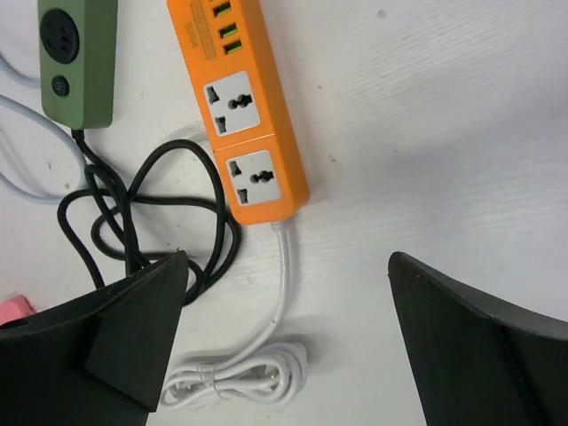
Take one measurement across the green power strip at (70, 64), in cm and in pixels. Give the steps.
Physical size ≈ 5.4 cm
Edge pixels: (40, 64), (114, 64)
Size in pixels = 114 - 40 = 74 px
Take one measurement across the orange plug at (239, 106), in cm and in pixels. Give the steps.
Physical size ≈ 5.4 cm
Edge pixels: (203, 116), (283, 95)
Size in pixels = sqrt((283 - 203)^2 + (116 - 95)^2) = 83 px
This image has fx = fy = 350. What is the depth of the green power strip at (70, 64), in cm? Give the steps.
Distance = focal length * physical size / size in pixels = 350 * 5.4 / 74 = 25.5 cm
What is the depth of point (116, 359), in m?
0.089
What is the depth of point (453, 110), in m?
0.204
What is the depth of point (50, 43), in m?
0.255
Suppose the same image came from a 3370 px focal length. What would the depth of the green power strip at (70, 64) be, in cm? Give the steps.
Distance = focal length * physical size / size in pixels = 3370 * 5.4 / 74 = 245.9 cm
